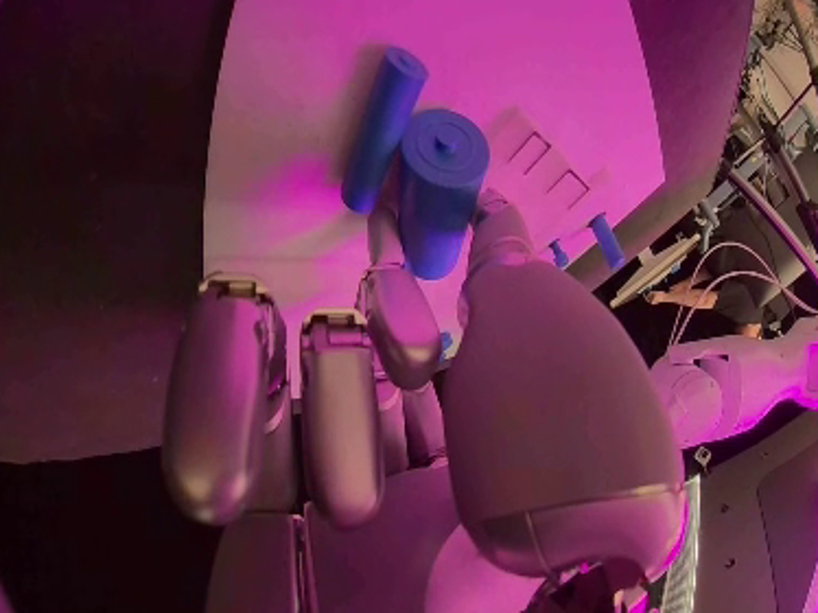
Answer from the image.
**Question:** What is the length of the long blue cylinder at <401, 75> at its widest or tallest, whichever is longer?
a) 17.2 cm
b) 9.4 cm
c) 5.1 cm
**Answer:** c

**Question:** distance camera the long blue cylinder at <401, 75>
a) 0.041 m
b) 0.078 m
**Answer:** b

